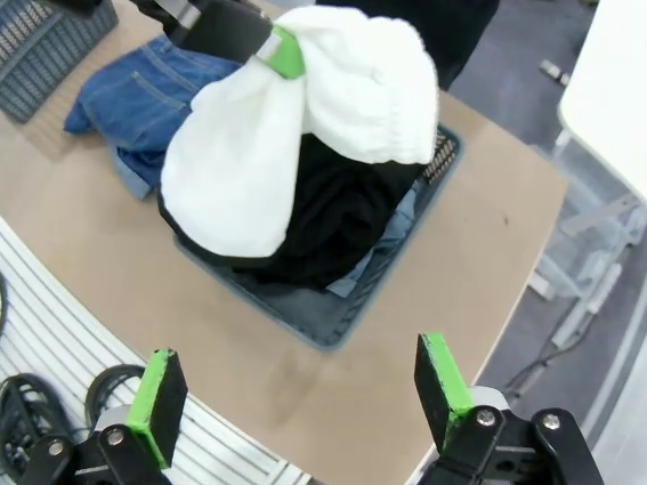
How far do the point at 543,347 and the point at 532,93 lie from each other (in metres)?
1.144

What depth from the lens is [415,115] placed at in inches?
9.59

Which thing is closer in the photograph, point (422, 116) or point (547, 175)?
point (422, 116)

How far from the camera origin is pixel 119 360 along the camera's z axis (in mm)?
655

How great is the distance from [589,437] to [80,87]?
1972 mm

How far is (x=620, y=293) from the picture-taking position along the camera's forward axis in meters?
1.468

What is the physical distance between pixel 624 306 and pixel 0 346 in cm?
212.5

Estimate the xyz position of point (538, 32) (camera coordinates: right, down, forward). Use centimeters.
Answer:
(113.7, -111.3, 179.9)

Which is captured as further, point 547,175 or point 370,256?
point 547,175

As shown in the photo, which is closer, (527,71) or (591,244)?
(591,244)

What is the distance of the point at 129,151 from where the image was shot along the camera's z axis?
1.797 ft

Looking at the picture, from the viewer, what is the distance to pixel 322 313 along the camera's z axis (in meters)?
0.543

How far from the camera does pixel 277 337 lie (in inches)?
21.12

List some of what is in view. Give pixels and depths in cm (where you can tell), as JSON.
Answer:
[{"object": "basket", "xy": [331, 321]}, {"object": "shorts", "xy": [137, 94], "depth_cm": 58.2}]

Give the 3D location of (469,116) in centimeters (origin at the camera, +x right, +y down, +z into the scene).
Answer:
(23.6, -20.3, 62.4)

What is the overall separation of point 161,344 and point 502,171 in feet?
1.854

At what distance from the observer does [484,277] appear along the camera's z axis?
0.563 meters

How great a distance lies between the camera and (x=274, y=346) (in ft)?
1.751
